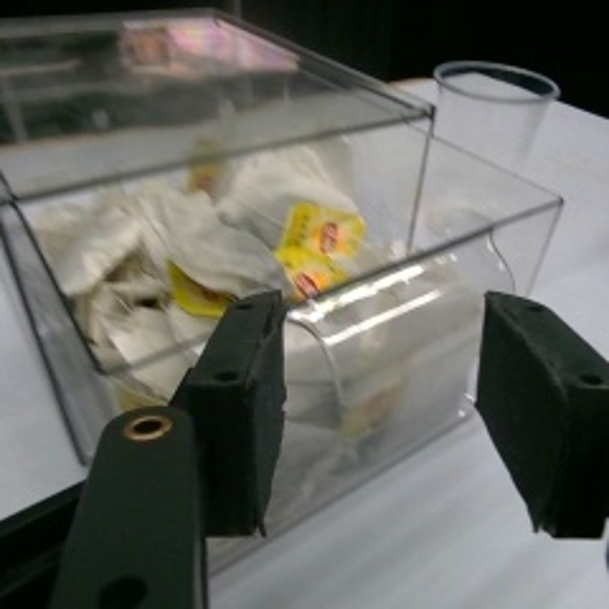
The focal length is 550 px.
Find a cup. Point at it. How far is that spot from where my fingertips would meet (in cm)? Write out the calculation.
Where the fingertips would meet: at (377, 341), depth ≈ 11.4 cm
Cup: at (470, 117), depth ≈ 30.2 cm
Forward = object depth - fingertip depth = 30.2 - 11.4 = 18.8 cm
Right of the fingertips ≈ 6.8 cm
Down from the fingertips ≈ -11.0 cm
Total distance = √(forward² + right² + down²) = √(18.8² + 6.8² + (-11.0)²) = 22.8 cm
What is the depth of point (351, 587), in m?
0.18
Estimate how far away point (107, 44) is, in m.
0.30
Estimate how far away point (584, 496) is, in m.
0.07
